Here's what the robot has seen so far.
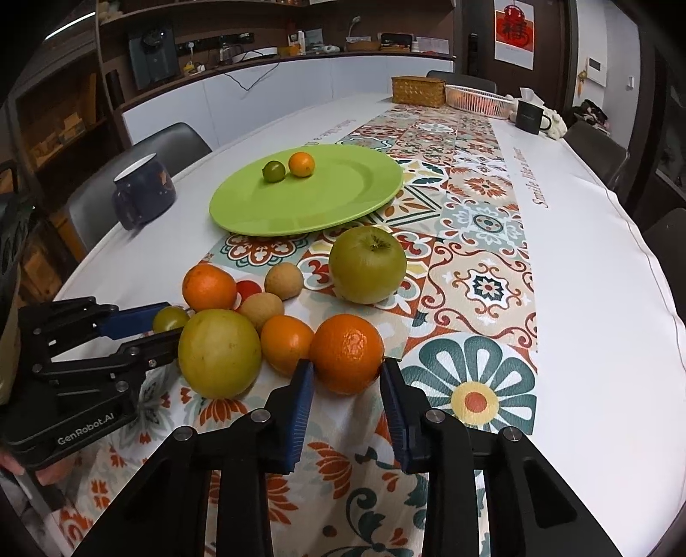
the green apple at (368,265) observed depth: 147 mm
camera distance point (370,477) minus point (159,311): -37 mm
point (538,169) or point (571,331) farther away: point (538,169)
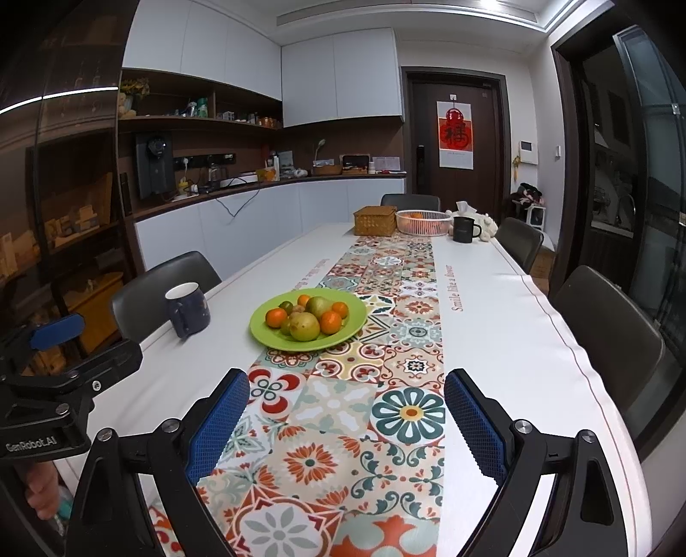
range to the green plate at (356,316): 479 mm
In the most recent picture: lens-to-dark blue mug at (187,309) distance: 447 mm
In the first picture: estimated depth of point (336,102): 748 mm
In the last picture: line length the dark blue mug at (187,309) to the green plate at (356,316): 329 mm
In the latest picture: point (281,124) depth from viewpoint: 2023 mm
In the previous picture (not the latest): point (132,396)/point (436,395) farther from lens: point (436,395)
